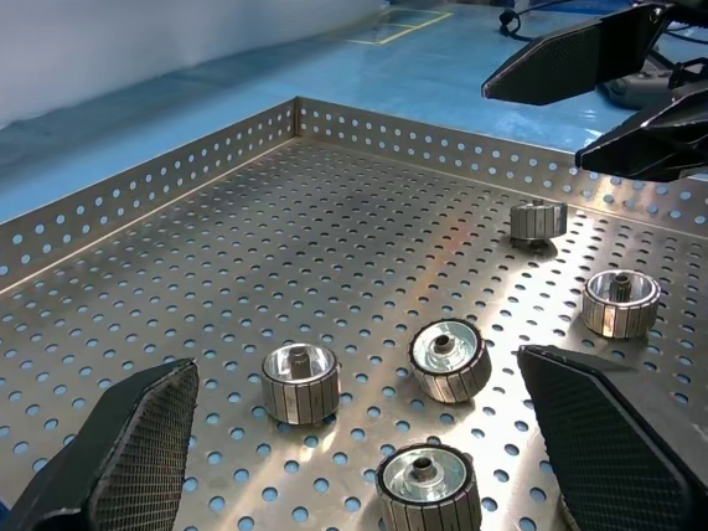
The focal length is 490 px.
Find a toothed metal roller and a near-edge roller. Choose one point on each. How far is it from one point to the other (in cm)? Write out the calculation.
Toothed metal roller: at (450, 359), depth ≈ 22.4 cm
Near-edge roller: at (621, 298), depth ≈ 25.9 cm
Offset in the image plane ≈ 10.7 cm
Depth offset = 25.9 - 22.4 = 3.5 cm
Straight-line distance = sqrt(offset in the image plane^2 + depth offset^2) = sqrt(10.7^2 + 3.5^2) = 11.3 cm
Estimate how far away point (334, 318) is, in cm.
27.8
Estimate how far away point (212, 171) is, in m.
0.413
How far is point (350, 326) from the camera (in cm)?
27.2
